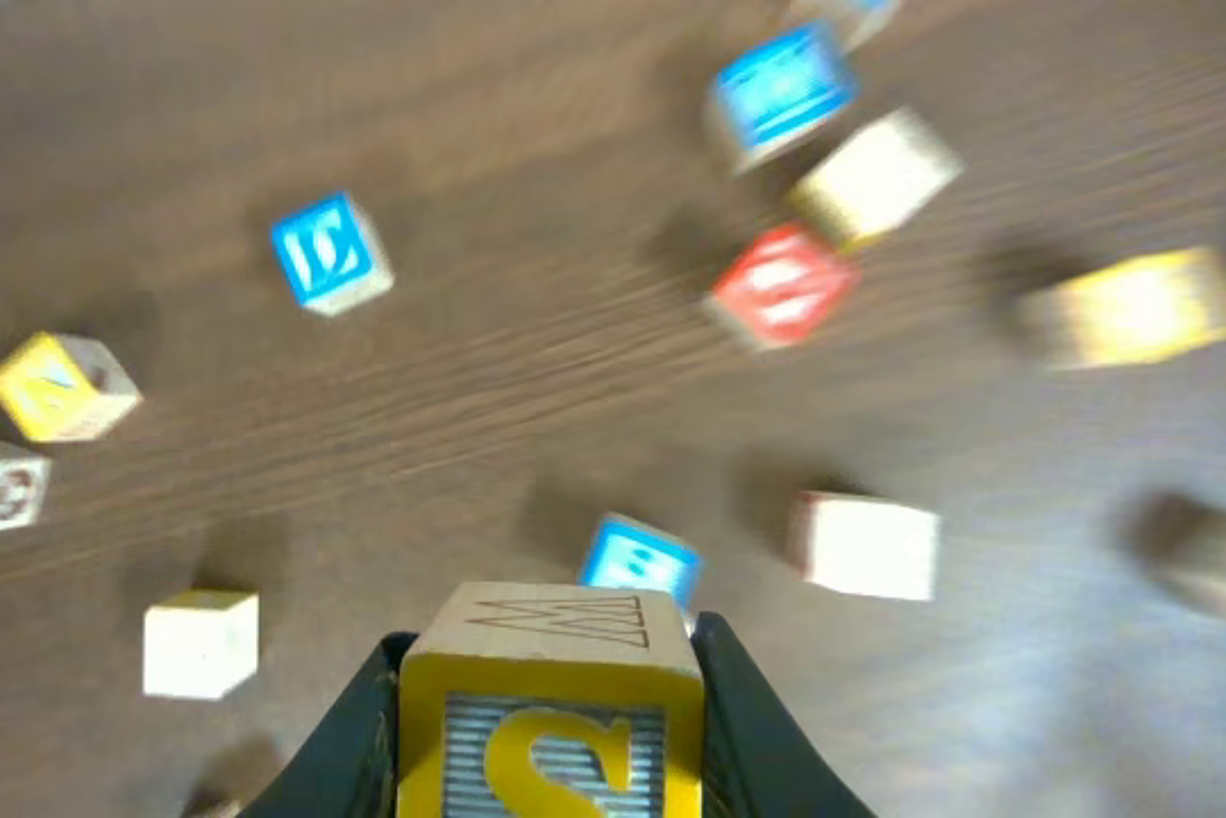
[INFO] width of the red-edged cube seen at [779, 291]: 4.0 centimeters
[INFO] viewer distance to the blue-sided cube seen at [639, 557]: 25.7 centimeters
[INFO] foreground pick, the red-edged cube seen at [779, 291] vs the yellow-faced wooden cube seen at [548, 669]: the yellow-faced wooden cube
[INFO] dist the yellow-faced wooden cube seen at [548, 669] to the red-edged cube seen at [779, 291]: 20.5 centimeters
